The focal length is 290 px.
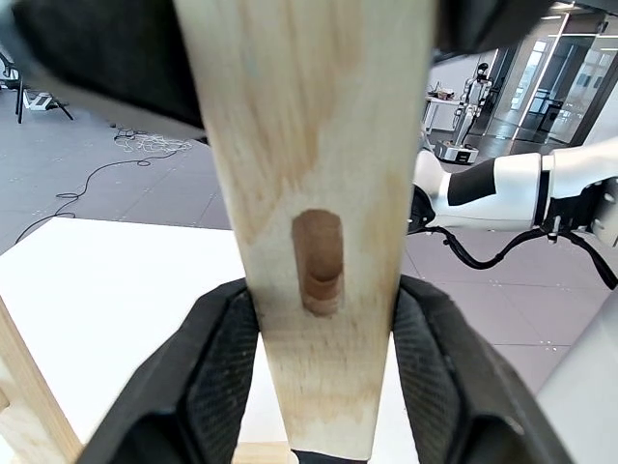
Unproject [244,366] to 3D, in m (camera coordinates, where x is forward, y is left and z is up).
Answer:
(0.079, 0.020, -0.030)

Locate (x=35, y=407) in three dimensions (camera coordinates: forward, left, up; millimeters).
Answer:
(194, 192, -103)

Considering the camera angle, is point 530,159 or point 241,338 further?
point 530,159

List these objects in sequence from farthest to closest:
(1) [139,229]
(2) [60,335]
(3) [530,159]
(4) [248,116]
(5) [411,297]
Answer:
(1) [139,229] → (2) [60,335] → (3) [530,159] → (5) [411,297] → (4) [248,116]

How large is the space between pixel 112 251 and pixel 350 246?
23.59 inches

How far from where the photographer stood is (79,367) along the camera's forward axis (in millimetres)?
350

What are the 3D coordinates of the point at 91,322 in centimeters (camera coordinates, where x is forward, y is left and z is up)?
(40.5, 31.6, -9.3)

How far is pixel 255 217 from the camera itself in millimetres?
66

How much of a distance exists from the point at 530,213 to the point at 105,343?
51.5 cm

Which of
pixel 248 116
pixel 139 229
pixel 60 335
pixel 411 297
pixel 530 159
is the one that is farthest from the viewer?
pixel 139 229

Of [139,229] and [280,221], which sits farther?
[139,229]

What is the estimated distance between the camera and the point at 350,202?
0.063 m

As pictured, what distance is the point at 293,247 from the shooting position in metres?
0.071

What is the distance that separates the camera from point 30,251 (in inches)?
19.88

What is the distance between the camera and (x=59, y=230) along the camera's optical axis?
22.14 inches

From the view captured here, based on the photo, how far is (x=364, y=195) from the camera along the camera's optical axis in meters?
0.063

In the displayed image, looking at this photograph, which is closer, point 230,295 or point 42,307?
point 230,295

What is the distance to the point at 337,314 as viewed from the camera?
82 mm

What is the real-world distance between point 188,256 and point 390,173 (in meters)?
0.552

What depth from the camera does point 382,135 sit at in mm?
55

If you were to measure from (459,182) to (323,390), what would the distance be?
282 mm

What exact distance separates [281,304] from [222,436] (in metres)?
0.033
